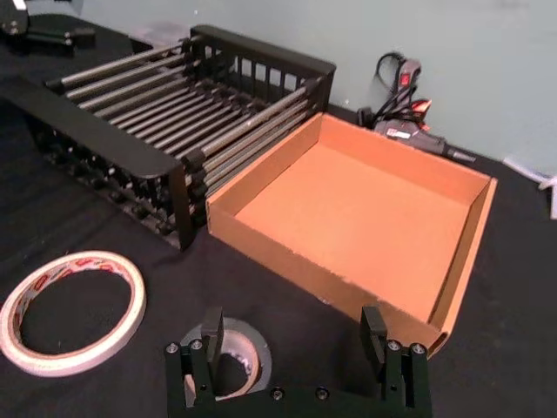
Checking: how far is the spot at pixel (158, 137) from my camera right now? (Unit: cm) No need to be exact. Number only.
39
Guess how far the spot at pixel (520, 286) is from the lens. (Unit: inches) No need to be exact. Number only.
11
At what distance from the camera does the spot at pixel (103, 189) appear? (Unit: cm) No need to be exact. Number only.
33
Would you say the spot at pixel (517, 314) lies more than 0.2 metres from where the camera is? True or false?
True.
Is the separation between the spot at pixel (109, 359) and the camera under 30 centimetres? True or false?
True.
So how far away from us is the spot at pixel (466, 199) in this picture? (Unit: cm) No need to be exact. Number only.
36
